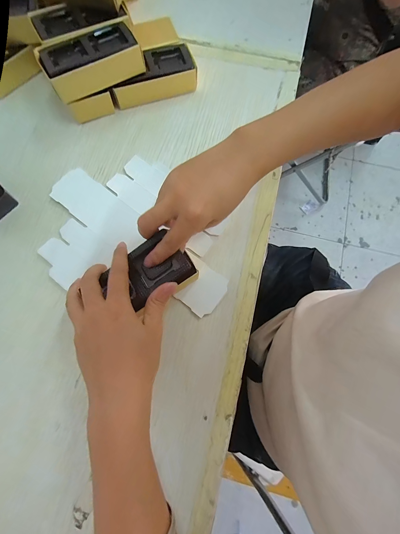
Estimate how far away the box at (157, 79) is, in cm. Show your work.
Opposite edges: (112, 88), (197, 68)
Physical size ≈ 12.3 cm
Apparent size = √((197 − 112)² + (88 − 68)²) = 87 px
Focal length ≈ 240 px
Depth = focal length × physical size / apparent size = 240 × 12.3 / 87 = 33.9 cm
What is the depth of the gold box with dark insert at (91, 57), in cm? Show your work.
Opposite edges: (47, 78), (138, 45)
Physical size ≈ 12.0 cm
Apparent size = √((138 − 47)² + (78 − 45)²) = 97 px
Depth = focal length × physical size / apparent size = 240 × 12.0 / 97 = 29.7 cm
